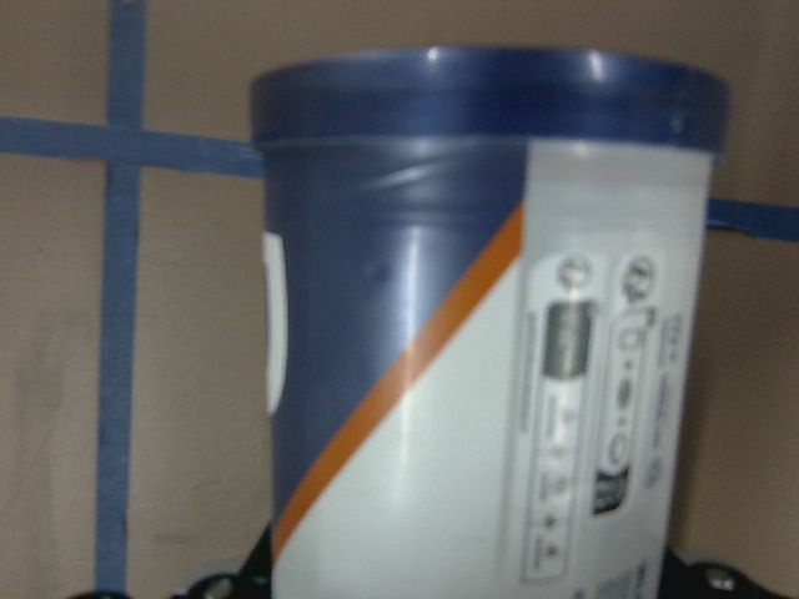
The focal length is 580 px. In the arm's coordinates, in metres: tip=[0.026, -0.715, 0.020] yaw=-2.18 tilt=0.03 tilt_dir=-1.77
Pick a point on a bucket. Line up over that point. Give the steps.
Bucket: pixel (487, 211)
Going straight down, the gripper lands at: (439, 480)
Error right in the picture ≈ -0.001 m
Error up in the picture ≈ 0.078 m
Picture right, in the arm's axes = (cos(yaw), sin(yaw)) = (cos(-2.18), sin(-2.18)) = (-0.572, -0.820)
Picture up, in the arm's axes = (-sin(yaw), cos(yaw)) = (0.820, -0.572)
Move = error right × picture right + error up × picture up = -0.001 × (-0.572, -0.820) + 0.078 × (0.820, -0.572) = (0.065, -0.044) m
Goal = tip + move = (0.026, -0.715) + (0.065, -0.044) = (0.091, -0.759) m
Length of the move = √(0.065² + (-0.044)²) = 0.078 m
Lined up before moving (within 0.02 m)? 0.078 ≥ 0.02, so no
